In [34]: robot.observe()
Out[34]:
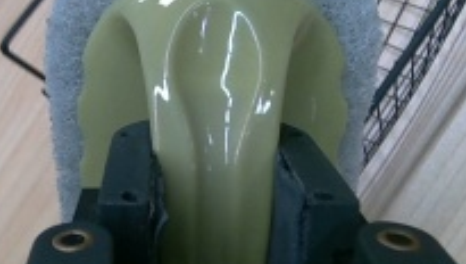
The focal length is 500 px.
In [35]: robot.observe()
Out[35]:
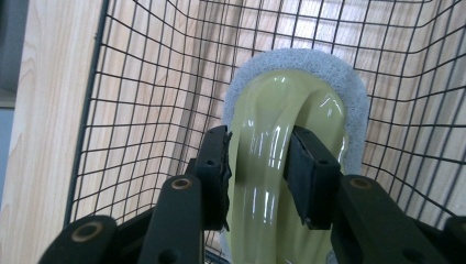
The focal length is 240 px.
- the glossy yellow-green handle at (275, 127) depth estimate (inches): 4
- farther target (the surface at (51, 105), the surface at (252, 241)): surface at (51, 105)
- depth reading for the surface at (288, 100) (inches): 4
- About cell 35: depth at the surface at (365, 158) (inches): 5
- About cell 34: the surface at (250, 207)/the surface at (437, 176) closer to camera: surface at (250, 207)
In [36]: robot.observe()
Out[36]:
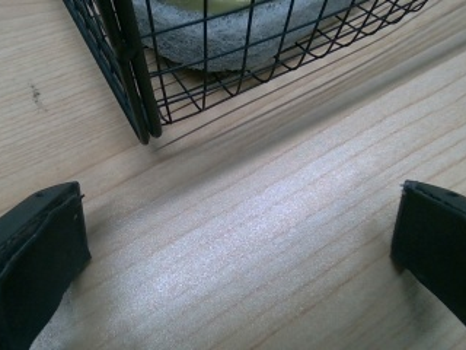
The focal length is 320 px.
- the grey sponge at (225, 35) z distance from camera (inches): 4
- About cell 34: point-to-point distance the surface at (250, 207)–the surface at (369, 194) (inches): 7
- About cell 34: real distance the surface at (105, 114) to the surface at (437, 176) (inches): 8
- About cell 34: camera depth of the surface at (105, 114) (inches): 4
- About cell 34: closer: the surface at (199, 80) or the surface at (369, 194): surface at (199, 80)
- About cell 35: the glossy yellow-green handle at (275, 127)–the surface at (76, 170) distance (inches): 4
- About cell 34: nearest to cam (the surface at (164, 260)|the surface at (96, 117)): surface at (164, 260)
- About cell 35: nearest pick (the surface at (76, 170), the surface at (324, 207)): surface at (324, 207)
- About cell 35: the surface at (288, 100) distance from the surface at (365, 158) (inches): 3
